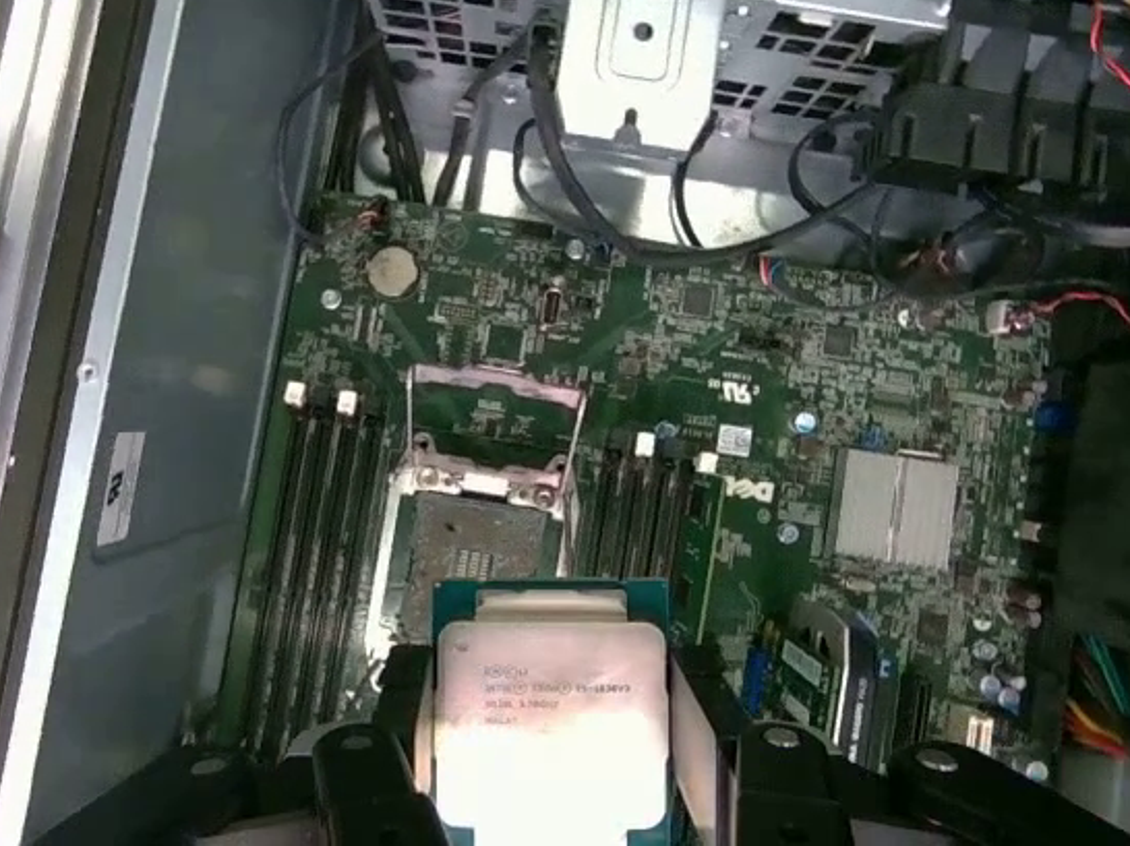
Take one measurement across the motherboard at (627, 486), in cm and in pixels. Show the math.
Real size ≈ 30.4 cm
Edge pixels: (259, 476), (1027, 497)
Size in the image = sqrt((1027 - 259)^2 + (497 - 476)^2) = 768 px
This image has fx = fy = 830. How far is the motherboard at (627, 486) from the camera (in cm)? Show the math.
Distance from the camera = focal length * real size / size in the image = 830 * 30.4 / 768 = 32.9 cm
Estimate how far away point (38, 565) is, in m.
0.179
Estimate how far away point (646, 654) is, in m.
0.152
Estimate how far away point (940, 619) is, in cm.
31.9
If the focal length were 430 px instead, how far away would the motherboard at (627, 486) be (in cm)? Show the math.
Distance from the camera = focal length * real size / size in the image = 430 * 30.4 / 768 = 17.0 cm
